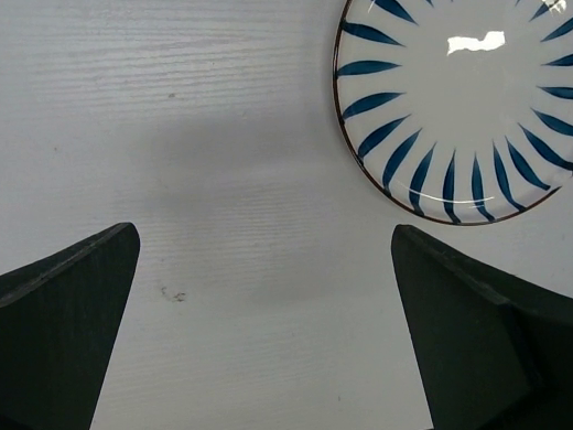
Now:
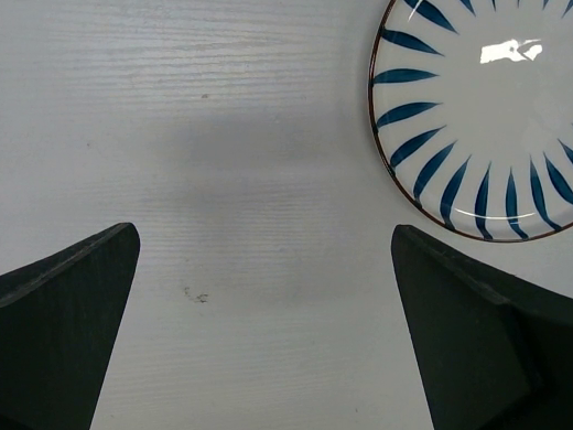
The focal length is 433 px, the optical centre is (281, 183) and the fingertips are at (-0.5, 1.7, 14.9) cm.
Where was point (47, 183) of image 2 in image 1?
[15, 189]
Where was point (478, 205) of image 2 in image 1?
[446, 190]
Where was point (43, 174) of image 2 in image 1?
[10, 180]
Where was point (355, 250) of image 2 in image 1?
[329, 242]
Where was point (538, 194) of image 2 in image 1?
[502, 177]
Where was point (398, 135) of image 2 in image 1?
[364, 126]
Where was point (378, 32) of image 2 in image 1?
[339, 25]
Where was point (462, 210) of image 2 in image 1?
[430, 195]
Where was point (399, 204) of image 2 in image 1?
[370, 194]
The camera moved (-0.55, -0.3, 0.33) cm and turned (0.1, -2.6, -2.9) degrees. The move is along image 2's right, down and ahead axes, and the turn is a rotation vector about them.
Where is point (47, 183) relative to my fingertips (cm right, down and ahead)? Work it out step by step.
In image 1: (15, 189)
Lens distortion: small
Corrected for the turn = (15, 189) rotated by (-0.1, 2.6, 2.9) degrees = (41, 177)
Disparity in x = 41 − 47 = -6 px, too small to triangulate
Depth ≈ 25.5 cm
Right of the camera = (x − centre x) × depth ÷ focal length = (47 − 281) × 25.5 ÷ 433 = -13.8 cm
Down from the camera = (y − centre y) × depth ÷ focal length = (183 − 183) × 25.5 ÷ 433 = 0.0 cm
Offset = (right, down, depth) − fingertips = (-13.8, 0.0, 25.5) − (-0.5, 1.7, 14.9) = (-13.3, -1.7, 10.6) cm
Between the fingers? no
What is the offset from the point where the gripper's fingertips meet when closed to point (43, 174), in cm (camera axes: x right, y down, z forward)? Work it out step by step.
In image 1: (10, 180)
Lens distortion: small
Corrected for the turn = (10, 180) rotated by (-0.1, 2.6, 2.9) degrees = (37, 168)
Disparity in x = 37 − 43 = -6 px, too small to triangulate
Depth ≈ 25.4 cm
Right of the camera = (x − centre x) × depth ÷ focal length = (43 − 281) × 25.4 ÷ 433 = -14.0 cm
Down from the camera = (y − centre y) × depth ÷ focal length = (174 − 183) × 25.4 ÷ 433 = -0.5 cm
Offset = (right, down, depth) − fingertips = (-14.0, -0.5, 25.4) − (-0.5, 1.7, 14.9) = (-13.5, -2.2, 10.5) cm
Between the fingers? no
